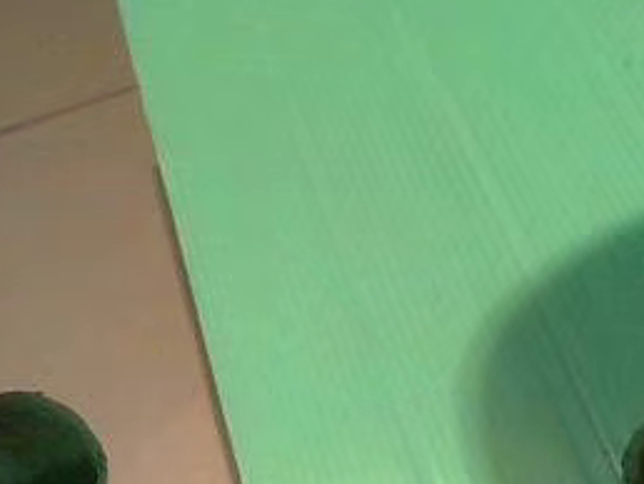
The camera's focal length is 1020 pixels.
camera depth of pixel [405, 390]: 22.9 centimetres.
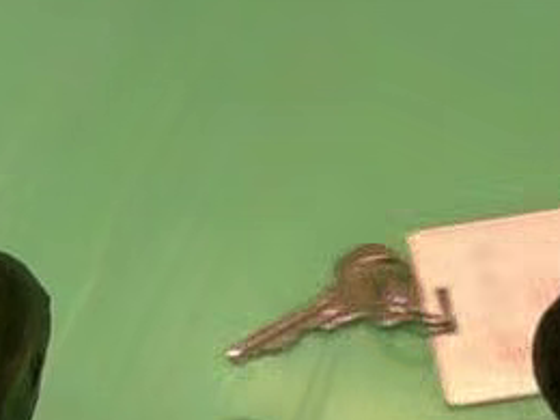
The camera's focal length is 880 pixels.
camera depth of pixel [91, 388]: 20.6 centimetres.
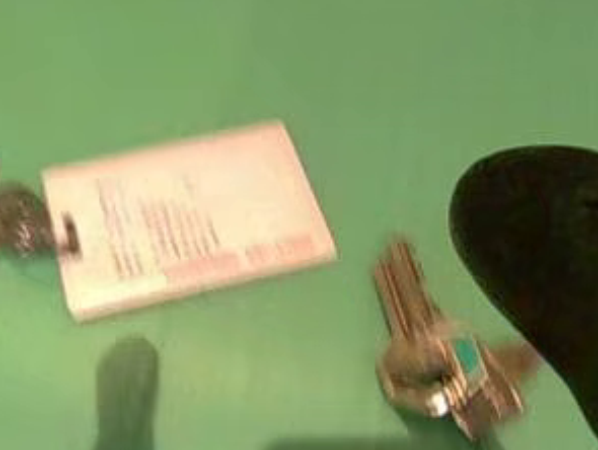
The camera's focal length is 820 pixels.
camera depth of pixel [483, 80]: 26.4 centimetres.
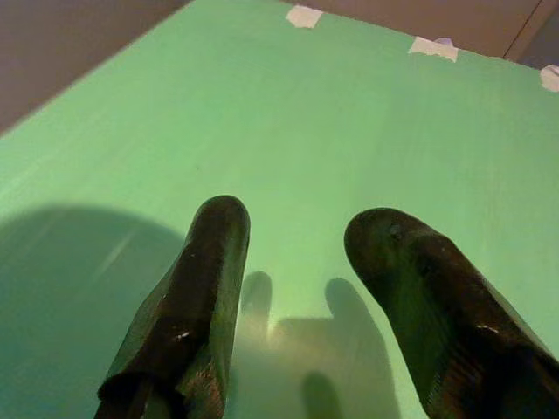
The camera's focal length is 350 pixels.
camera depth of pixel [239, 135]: 22.0 centimetres.
